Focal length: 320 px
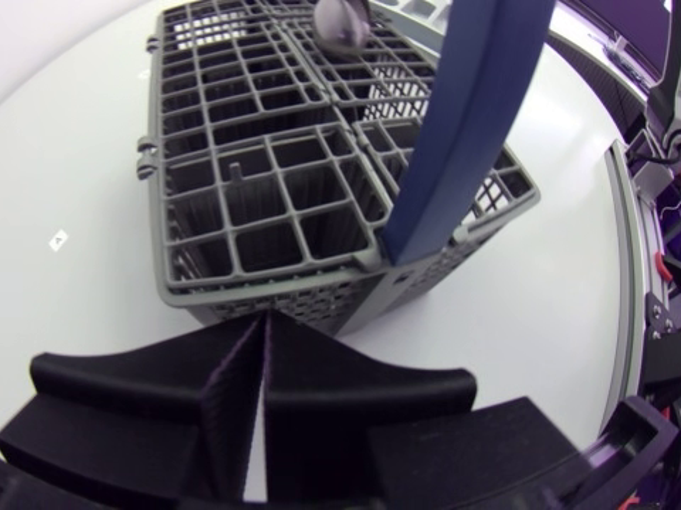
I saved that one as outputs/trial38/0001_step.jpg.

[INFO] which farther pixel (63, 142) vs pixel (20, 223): pixel (63, 142)
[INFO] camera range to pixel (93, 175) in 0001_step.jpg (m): 0.220
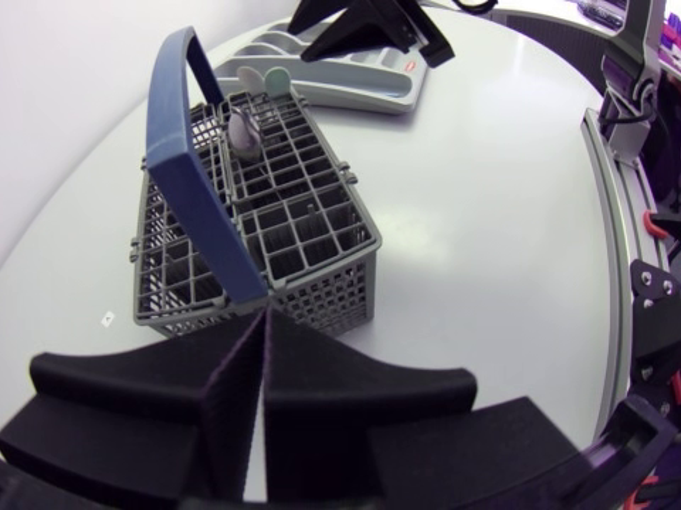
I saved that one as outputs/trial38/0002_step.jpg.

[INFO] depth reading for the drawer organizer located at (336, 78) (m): 0.460
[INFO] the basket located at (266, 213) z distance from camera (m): 0.186
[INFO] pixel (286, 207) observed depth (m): 0.186
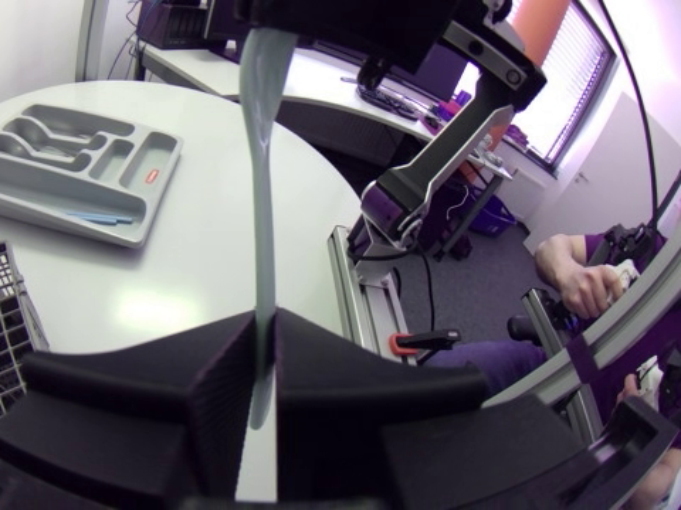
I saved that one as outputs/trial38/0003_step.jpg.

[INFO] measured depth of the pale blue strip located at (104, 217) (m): 0.352
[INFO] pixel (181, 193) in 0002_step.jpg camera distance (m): 0.099
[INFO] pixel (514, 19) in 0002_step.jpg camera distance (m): 1.290
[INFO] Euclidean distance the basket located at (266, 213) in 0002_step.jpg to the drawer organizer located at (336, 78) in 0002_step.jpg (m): 0.378
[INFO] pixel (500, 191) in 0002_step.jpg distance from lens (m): 0.330
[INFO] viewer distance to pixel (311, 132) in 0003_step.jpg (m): 2.267
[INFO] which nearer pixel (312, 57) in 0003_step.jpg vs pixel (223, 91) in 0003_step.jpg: pixel (223, 91) in 0003_step.jpg
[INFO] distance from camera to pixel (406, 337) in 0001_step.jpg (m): 0.208
